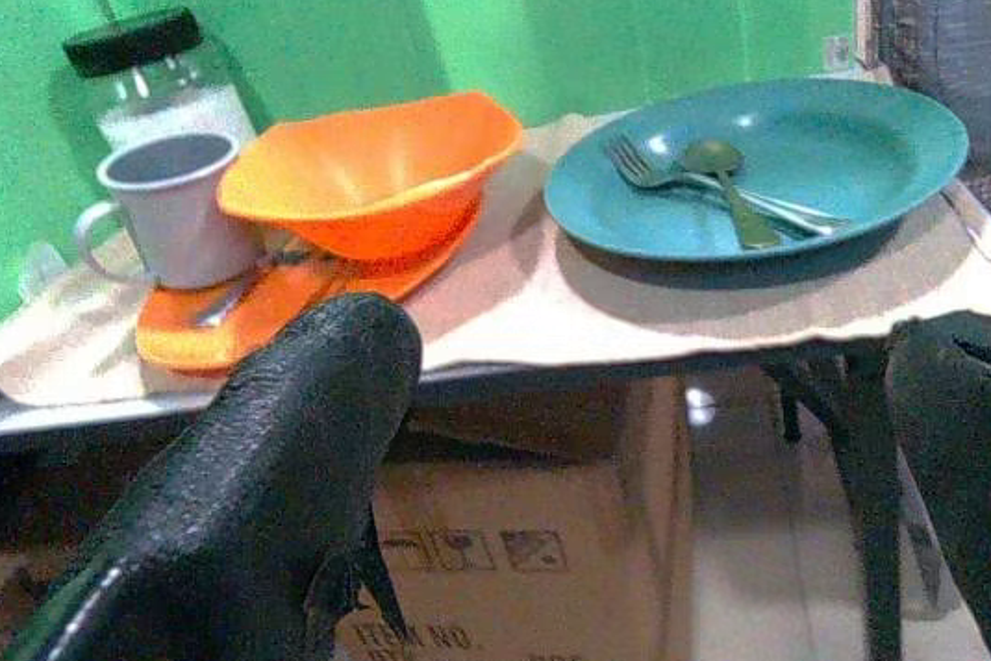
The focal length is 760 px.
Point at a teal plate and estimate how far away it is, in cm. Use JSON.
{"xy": [860, 152], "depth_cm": 41.3}
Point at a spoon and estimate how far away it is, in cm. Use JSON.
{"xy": [715, 158], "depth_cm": 45.1}
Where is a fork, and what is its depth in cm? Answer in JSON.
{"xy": [625, 154], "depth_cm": 47.2}
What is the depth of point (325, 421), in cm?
7.3
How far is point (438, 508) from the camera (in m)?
0.581
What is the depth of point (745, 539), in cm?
94.6
